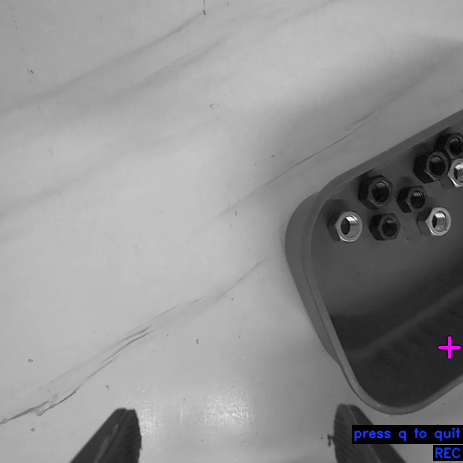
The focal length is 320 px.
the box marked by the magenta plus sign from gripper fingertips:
26 centimeters
